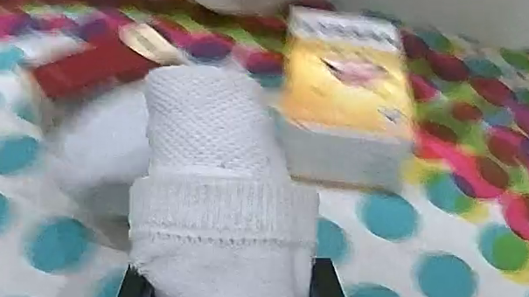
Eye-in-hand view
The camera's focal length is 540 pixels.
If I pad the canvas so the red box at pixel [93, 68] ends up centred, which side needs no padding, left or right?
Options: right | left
right
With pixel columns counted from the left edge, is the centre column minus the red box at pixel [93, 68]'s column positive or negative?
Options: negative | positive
positive
